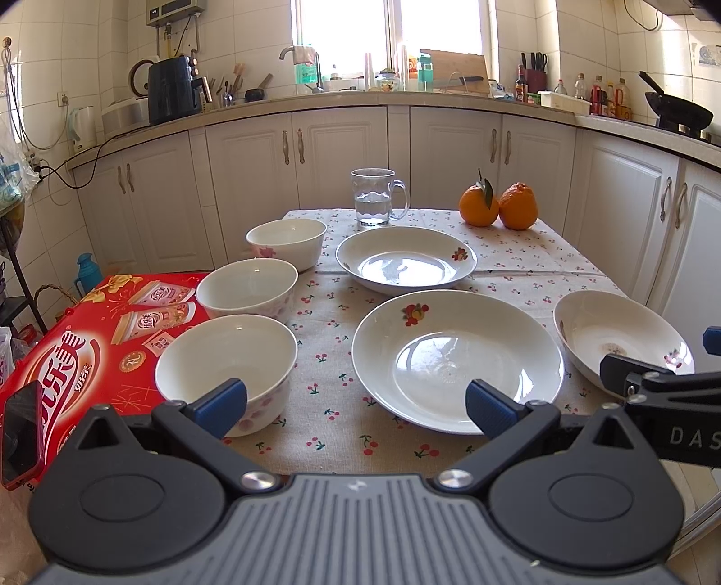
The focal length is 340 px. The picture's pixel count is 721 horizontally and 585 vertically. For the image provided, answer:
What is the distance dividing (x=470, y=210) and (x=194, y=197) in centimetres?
121.7

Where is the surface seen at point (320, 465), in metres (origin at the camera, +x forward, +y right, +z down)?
(0.209, -0.025, 0.110)

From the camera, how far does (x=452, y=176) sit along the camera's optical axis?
4.141 feet

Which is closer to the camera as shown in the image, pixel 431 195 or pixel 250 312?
pixel 250 312

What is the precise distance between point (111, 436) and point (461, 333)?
307 millimetres

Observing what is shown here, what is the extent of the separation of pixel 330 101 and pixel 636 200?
116.1 centimetres

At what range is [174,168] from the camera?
1.237m

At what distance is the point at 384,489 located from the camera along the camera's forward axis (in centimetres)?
5.6

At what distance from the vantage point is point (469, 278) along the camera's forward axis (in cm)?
43.1

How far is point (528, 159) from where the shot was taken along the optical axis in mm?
1192

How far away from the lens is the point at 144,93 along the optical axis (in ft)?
4.328

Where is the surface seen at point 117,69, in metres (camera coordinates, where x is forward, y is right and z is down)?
(1.195, -1.384, -1.352)

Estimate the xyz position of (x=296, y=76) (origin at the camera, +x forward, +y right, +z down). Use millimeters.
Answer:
(1425, -309, -1164)

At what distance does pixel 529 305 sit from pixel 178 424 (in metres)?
0.393

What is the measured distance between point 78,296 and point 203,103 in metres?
1.092

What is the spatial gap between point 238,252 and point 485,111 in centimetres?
123.2

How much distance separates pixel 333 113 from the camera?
3.733 ft

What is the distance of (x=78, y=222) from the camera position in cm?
127.3

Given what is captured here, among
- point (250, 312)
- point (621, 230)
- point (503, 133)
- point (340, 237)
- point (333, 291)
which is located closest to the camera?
point (250, 312)

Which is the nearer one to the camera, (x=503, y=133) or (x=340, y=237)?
(x=340, y=237)

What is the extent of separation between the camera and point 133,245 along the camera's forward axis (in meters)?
1.436

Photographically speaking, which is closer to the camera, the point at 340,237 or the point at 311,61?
the point at 340,237

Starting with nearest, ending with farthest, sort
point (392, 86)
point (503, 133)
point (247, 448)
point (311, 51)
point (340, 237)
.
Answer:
point (247, 448)
point (340, 237)
point (503, 133)
point (311, 51)
point (392, 86)
